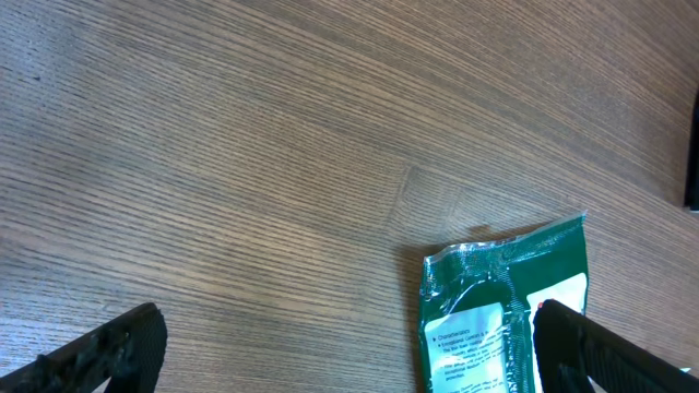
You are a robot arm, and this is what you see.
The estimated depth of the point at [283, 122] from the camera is 17 cm.
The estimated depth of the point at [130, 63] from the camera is 15 cm.
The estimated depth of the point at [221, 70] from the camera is 16 cm.
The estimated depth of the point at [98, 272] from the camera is 16 cm.
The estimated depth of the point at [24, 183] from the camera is 14 cm.
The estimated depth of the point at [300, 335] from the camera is 19 cm.
